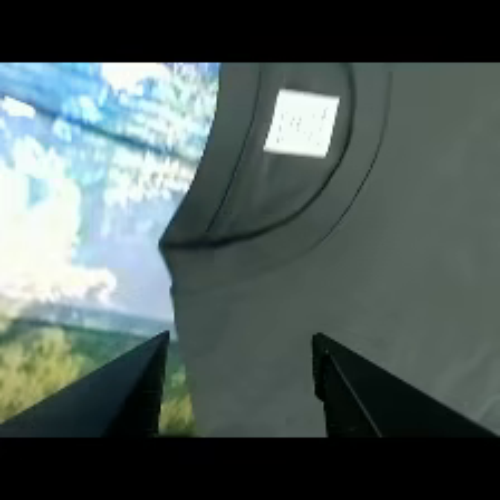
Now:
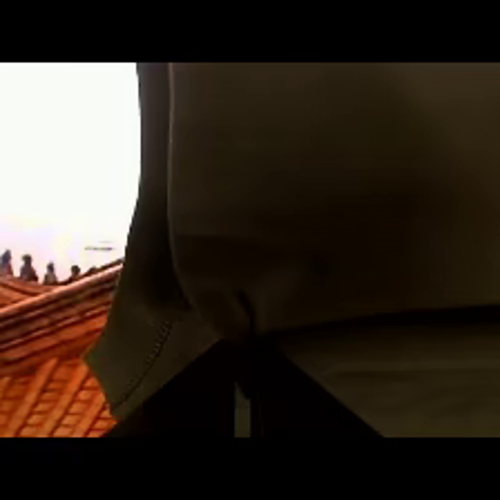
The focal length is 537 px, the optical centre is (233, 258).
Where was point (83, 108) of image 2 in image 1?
out of view
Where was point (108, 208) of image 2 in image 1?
out of view
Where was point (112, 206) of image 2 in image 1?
out of view
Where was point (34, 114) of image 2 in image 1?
out of view
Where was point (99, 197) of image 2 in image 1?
out of view
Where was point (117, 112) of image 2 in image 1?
out of view
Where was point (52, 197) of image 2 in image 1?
out of view
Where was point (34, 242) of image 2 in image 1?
out of view
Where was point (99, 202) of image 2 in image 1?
out of view
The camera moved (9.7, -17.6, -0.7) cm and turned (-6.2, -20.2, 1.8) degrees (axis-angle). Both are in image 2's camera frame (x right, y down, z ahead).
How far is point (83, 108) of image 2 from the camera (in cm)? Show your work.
Same point in image 1: out of view, so can't triangulate
Estimated depth ≈ 17.9 cm
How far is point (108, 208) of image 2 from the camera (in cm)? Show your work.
Same point in image 1: out of view, so can't triangulate
Estimated depth ≈ 19.7 cm
